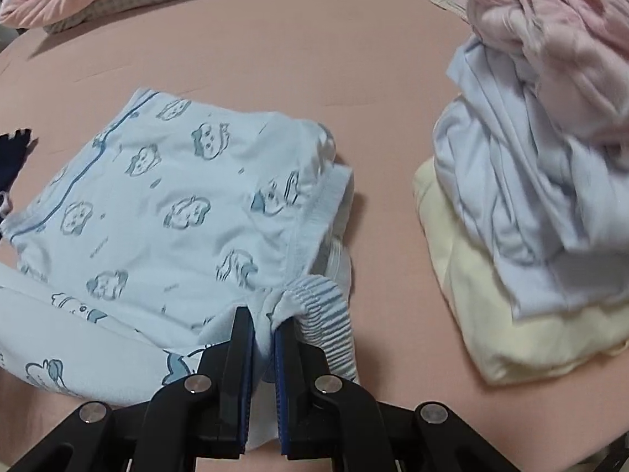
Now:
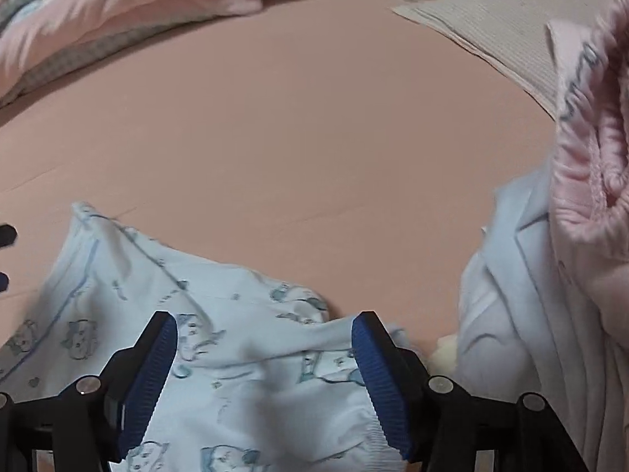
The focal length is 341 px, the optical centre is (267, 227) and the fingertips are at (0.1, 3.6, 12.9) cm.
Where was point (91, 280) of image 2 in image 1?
[142, 130]
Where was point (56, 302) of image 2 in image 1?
[101, 149]
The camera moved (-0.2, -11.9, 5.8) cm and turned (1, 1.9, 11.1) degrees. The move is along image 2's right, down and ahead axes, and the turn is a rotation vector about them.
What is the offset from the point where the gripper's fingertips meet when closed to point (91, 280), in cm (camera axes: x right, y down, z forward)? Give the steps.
In image 1: (142, 130)
Lens distortion: too large to triangulate
Depth ≈ 28.0 cm
Right of the camera ≈ -16.1 cm
Down from the camera ≈ 4.8 cm
From the fingertips = (right, down, depth) − fingertips = (-16.1, 4.8, 28.0) − (0.1, 3.6, 12.9) = (-16.2, 1.2, 15.1) cm
Between the fingers? no
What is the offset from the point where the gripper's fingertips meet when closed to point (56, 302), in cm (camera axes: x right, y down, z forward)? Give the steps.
In image 1: (101, 149)
Lens distortion: too large to triangulate
Depth ≈ 27.9 cm
Right of the camera ≈ -20.5 cm
Down from the camera ≈ 7.2 cm
From the fingertips = (right, down, depth) − fingertips = (-20.5, 7.2, 27.9) − (0.1, 3.6, 12.9) = (-20.6, 3.6, 15.0) cm
Between the fingers? no
